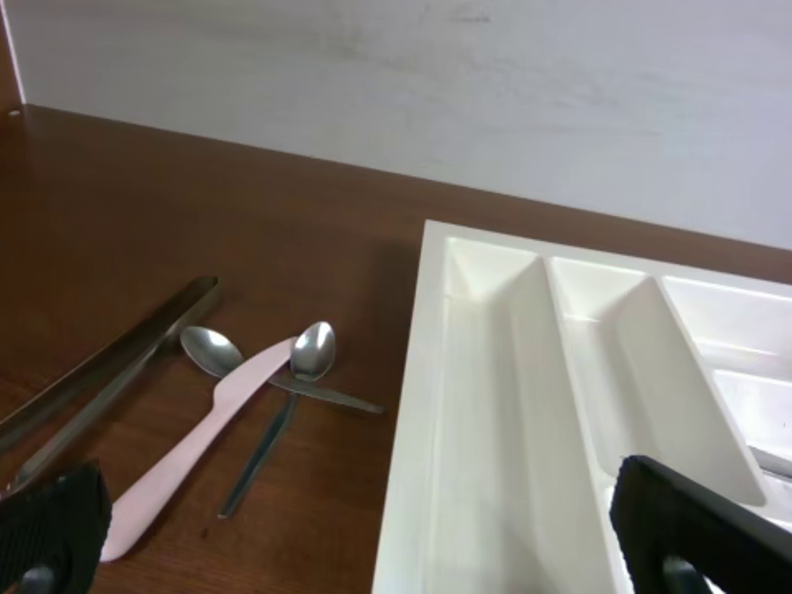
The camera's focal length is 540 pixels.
### How far does the spoon at 317,345 sit to either side of the jaws?
2.9 cm to the left

### the move, not forward, that aims the claw at the pink knife?
10.6 cm to the left / 12.5 cm down

### Tell me the along-axis distance from the gripper's tips to the spoon at 317,345.
about 21.3 cm

### gripper pushed 8 cm where it points... still short of the pink knife? Write 1 for yes and 0 for no.
1

